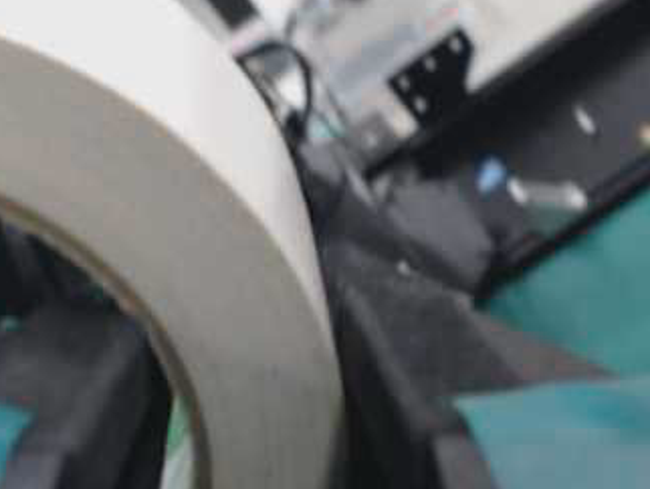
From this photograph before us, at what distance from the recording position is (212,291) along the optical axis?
0.119 m

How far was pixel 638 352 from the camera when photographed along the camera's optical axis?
2.021 feet

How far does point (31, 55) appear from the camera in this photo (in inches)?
4.19

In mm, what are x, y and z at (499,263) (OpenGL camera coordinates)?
(97, -11, -730)

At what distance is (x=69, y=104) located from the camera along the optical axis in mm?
109

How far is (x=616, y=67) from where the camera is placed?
0.849 meters

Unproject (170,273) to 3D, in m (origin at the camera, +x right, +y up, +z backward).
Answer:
(-0.014, -0.003, -0.117)

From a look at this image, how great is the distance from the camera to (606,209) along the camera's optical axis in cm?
71.7

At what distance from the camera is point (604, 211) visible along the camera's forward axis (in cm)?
71.7

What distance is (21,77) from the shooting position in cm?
10.7

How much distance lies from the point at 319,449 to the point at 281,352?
0.48 inches

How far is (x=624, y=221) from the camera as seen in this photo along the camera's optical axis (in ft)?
2.298

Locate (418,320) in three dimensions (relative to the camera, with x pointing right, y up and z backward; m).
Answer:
(0.008, -0.007, -0.114)
